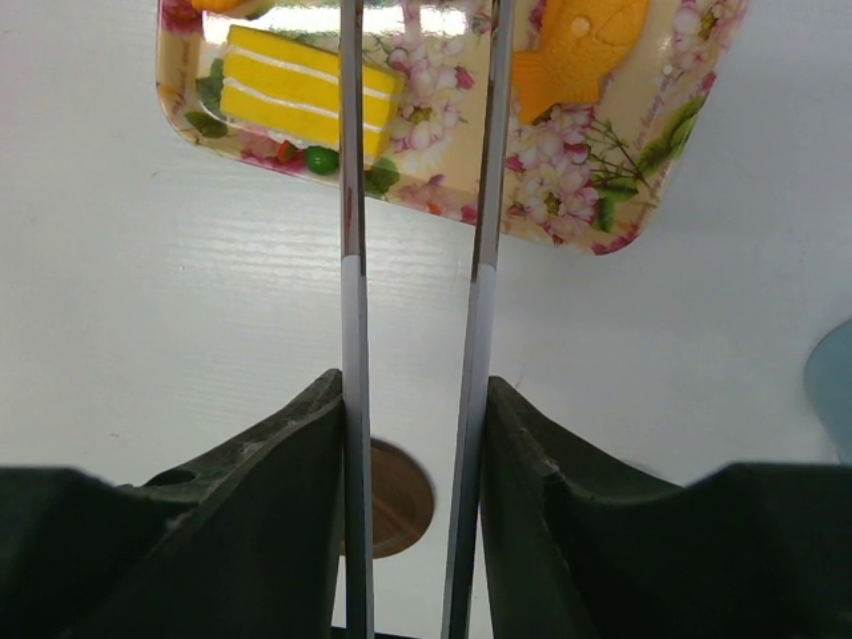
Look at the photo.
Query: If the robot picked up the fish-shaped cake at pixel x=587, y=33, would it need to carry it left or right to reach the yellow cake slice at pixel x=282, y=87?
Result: left
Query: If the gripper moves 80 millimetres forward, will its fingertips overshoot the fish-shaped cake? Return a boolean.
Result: false
